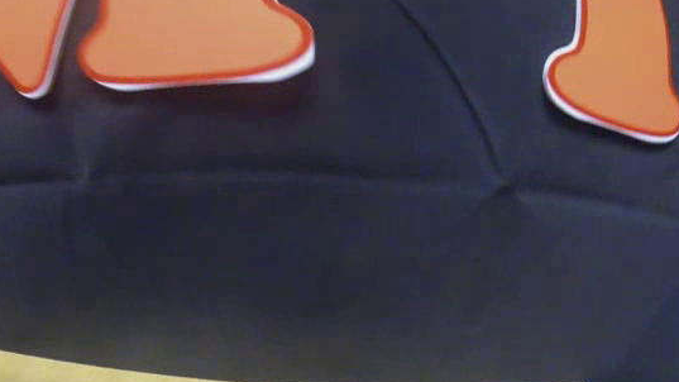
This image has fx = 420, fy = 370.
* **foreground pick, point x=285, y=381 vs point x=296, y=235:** point x=296, y=235
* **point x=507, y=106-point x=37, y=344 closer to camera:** point x=507, y=106
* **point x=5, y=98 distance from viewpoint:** 24.4 cm
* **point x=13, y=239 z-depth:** 31.2 cm
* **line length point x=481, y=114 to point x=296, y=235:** 18.5 cm
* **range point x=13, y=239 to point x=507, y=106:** 46.5 cm
